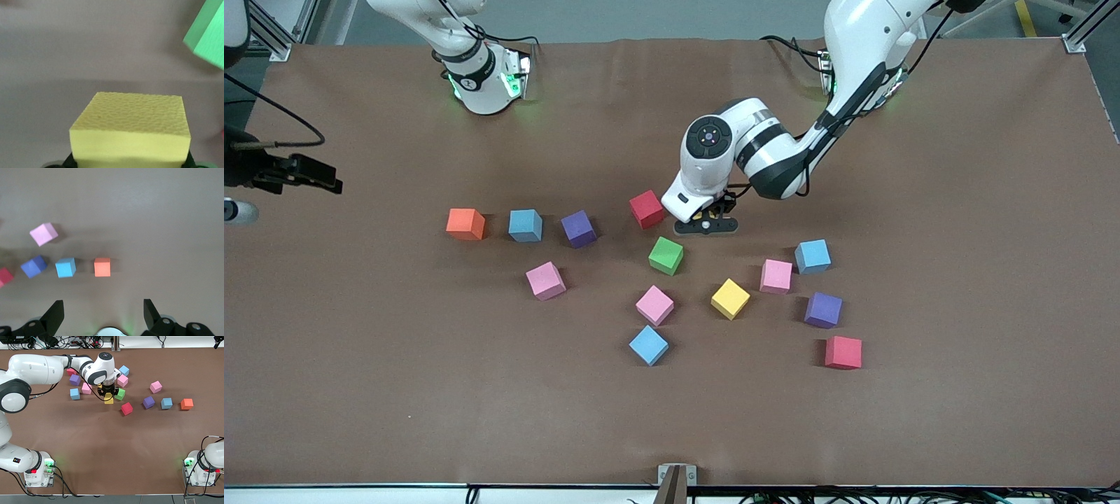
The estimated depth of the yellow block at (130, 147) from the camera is 0.127 m.
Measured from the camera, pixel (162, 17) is 0.230 m away.
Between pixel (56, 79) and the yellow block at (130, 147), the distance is 0.159 m.
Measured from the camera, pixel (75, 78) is 0.264 m away.
